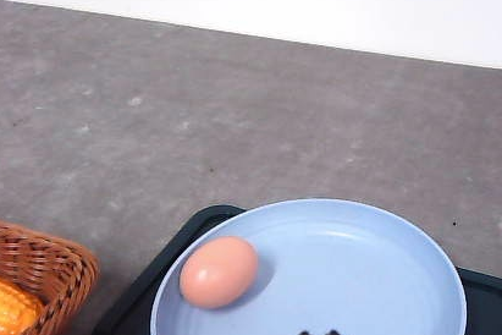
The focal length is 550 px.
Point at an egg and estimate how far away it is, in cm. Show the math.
Position in the image: (221, 268)
Edges: (189, 301), (249, 242)
Apparent size = sqrt((249 - 189)**2 + (301 - 242)**2) = 84 px
Real size ~ 5.6 cm
Distance from the camera = focal length * real size / apparent size = 550 * 5.6 / 84 = 36.7 cm
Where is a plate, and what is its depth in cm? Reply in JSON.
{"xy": [346, 265], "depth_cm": 40.5}
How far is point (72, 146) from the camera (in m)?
0.55
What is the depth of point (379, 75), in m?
0.66
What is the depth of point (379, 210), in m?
0.41
